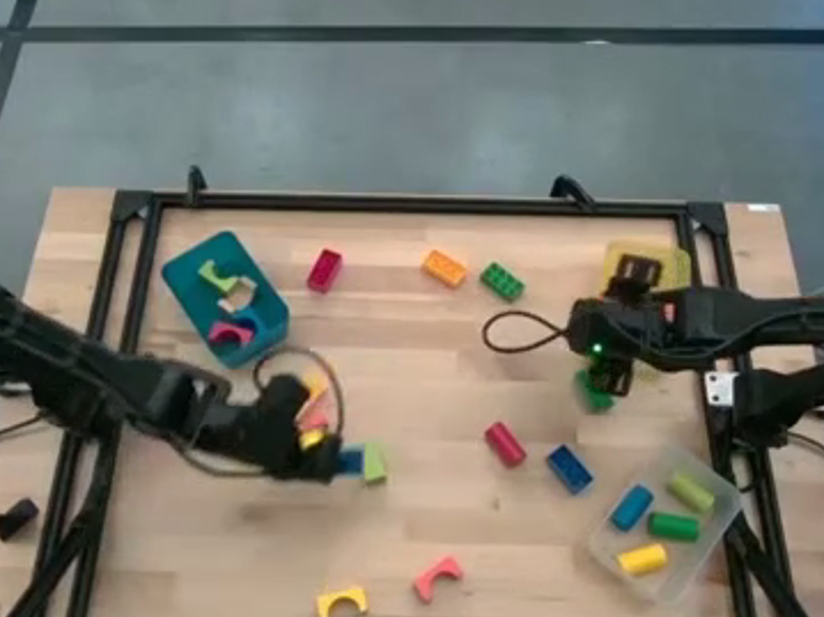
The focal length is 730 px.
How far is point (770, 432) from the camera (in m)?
0.914
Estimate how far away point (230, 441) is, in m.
0.713
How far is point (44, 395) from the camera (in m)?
0.885
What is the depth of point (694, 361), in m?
0.758
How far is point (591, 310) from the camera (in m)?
0.811
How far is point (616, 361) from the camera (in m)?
0.931
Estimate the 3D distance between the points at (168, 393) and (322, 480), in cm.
18.4
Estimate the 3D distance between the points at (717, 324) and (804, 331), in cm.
7.9
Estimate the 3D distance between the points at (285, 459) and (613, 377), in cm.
42.2
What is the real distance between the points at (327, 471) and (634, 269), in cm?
44.6
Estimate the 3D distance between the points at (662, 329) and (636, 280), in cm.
13.0
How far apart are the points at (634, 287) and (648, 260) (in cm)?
3.9
